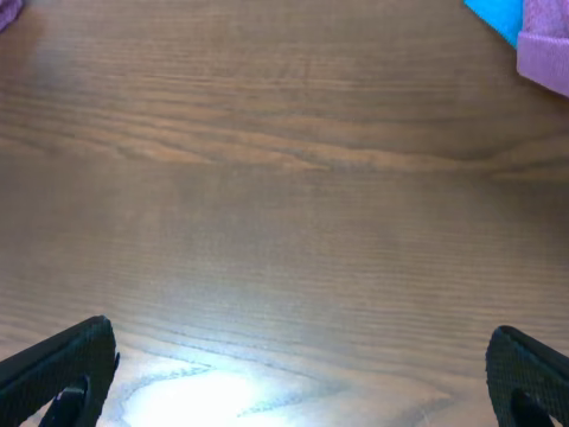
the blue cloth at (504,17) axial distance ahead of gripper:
318 millimetres.
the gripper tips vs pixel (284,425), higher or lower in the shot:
Higher.
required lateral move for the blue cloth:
Right.
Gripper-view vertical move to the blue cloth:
Up.
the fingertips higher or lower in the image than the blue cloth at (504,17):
Lower.
